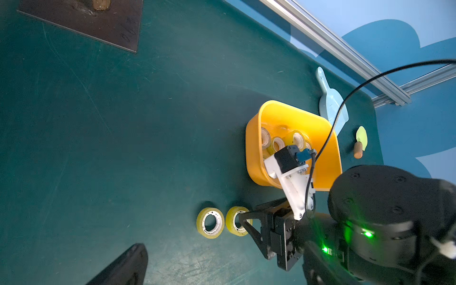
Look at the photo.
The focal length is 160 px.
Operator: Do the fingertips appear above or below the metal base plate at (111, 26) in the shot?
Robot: Below.
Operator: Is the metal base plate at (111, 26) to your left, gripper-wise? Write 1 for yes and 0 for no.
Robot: 1
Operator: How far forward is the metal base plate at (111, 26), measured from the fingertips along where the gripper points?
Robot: 25.9 cm.
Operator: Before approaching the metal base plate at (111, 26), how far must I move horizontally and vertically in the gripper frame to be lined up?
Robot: 18.7 cm left / 14.1 cm up.
